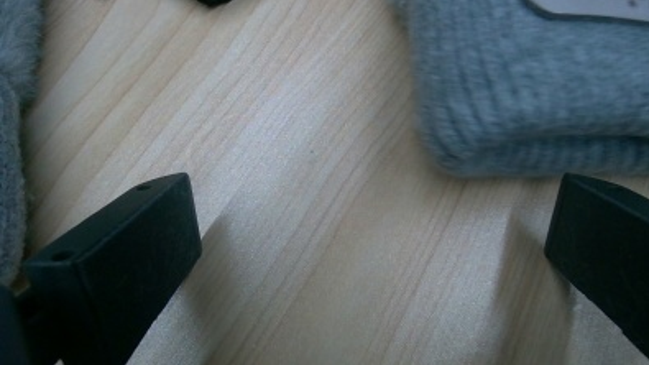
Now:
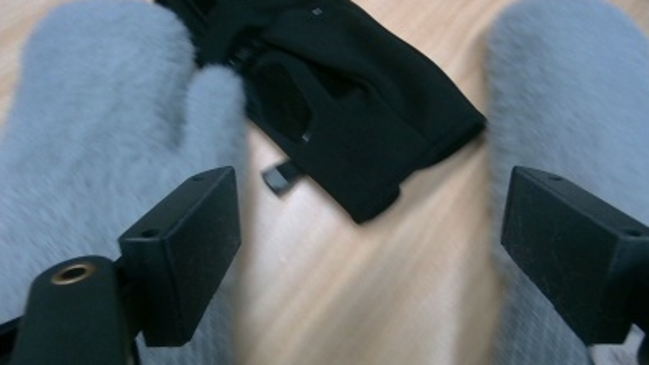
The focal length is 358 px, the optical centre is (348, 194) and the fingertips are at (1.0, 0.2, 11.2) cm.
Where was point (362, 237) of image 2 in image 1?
[215, 21]
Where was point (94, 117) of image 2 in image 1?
out of view
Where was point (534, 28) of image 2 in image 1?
out of view
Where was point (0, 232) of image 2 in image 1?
out of view
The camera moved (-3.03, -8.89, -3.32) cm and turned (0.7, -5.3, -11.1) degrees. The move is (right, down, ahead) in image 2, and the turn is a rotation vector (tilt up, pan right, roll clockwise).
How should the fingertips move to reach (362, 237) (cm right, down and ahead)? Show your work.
Match in image 1: (215, 21)
Lens distortion: small
Without the rotation = (215, 21) rotated by (-0.7, 5.3, 11.1) degrees = (286, 12)
Parallax in y = 12 - 237 = -225 px
Pixels from centre = 12 - 194 = -182 px
Depth = (focal length × move down - pixels from centre × move ahead) / parallax = (358 × (-8.89) - (-182) × (-3.32)) / (-225) = (-3182.62 - 604.24) / (-225) = -3786.86 / (-225) = 16.8 cm
Right of the camera = (x - centre x) × depth / focal length = (362 - 348) × 16.8 / 358 = 0.7 cm
Down from the camera = (y - centre y) × depth / focal length = (237 - 194) × 16.8 / 358 = 2.0 cm
Offset = (right, down, depth) - fingertips = (0.7, 2.0, 16.8) - (1.0, 0.2, 11.2) = (-0.3, 1.8, 5.6) cm
Between the fingers? no
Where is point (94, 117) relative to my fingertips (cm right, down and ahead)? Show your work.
Match in image 1: out of view, so can't triangulate
Depth by eye ≈ 15.9 cm
Right of the camera = (x - centre x) × depth / focal length = (94 - 348) × 15.9 / 358 = -11.3 cm
Down from the camera = (y - centre y) × depth / focal length = (117 - 194) × 15.9 / 358 = -3.4 cm
Offset = (right, down, depth) - fingertips = (-11.3, -3.4, 15.9) - (1.0, 0.2, 11.2) = (-12.3, -3.6, 4.7) cm
Between the fingers? no
